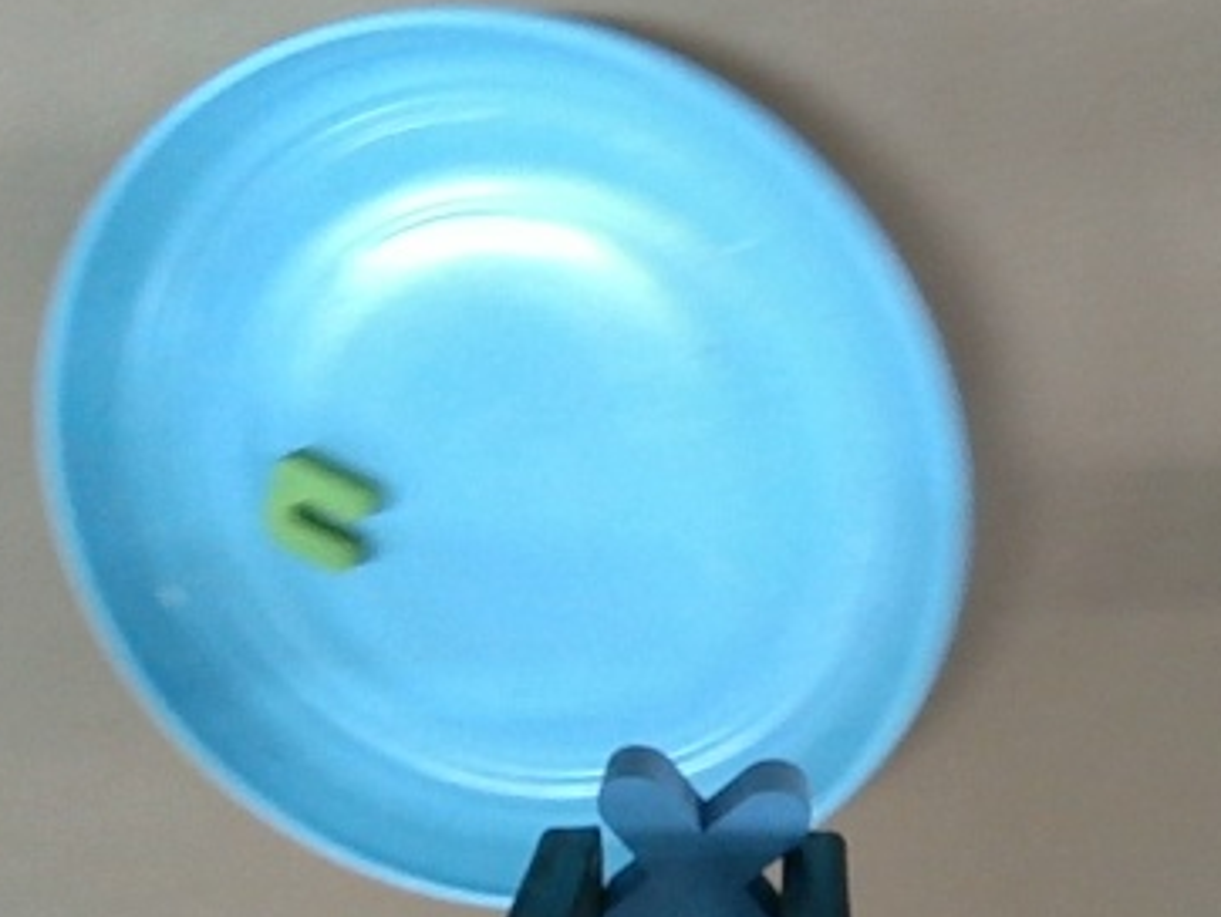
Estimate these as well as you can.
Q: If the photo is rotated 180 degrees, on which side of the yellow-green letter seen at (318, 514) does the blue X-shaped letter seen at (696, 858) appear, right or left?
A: left
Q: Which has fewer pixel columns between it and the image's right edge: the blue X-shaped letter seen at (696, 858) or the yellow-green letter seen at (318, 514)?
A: the blue X-shaped letter
